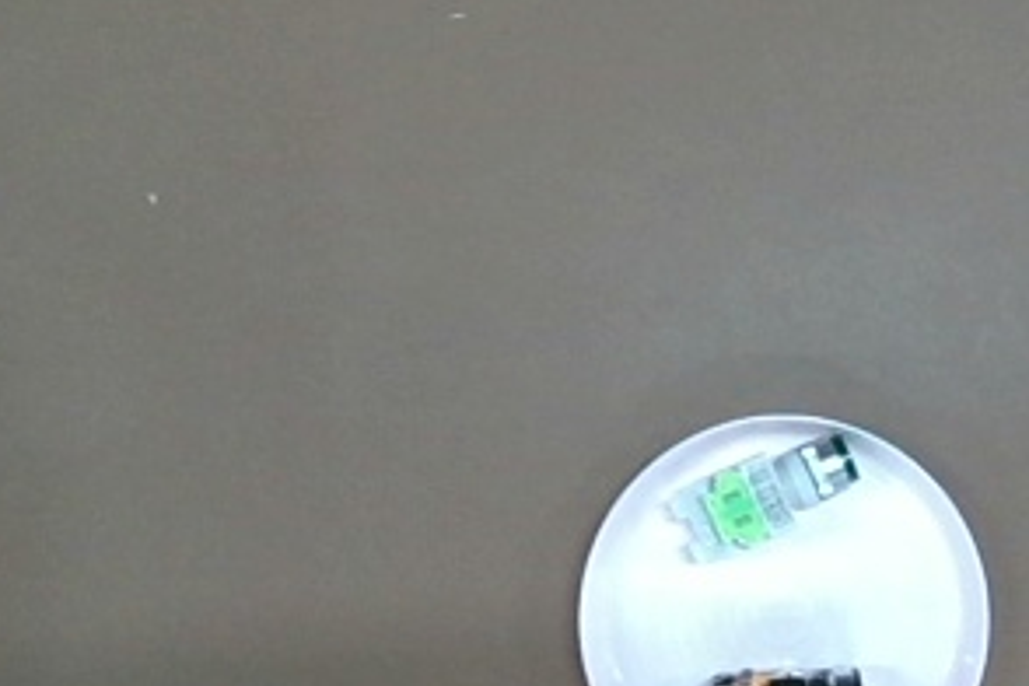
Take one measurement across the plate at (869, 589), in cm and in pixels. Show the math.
True size ≈ 18.3 cm
Opposite edges: (582, 621), (988, 621)
Size in pixels = 988 - 582 = 406 px
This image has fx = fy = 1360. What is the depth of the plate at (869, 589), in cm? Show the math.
Depth = focal length · true size / size in pixels = 1360 · 18.3 / 406 = 61.3 cm
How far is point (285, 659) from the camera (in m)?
0.624
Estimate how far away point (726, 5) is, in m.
0.641
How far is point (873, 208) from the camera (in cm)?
63.5
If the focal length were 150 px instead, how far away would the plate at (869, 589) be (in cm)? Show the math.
Depth = focal length · true size / size in pixels = 150 · 18.3 / 406 = 6.8 cm
